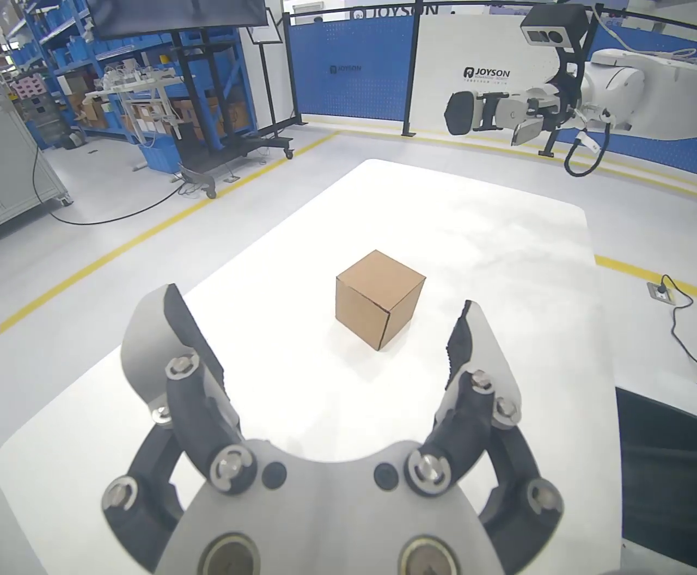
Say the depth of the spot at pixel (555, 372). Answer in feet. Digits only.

1.0

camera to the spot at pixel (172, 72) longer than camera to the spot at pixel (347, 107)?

No

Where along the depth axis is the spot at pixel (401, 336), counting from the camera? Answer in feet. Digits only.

1.2

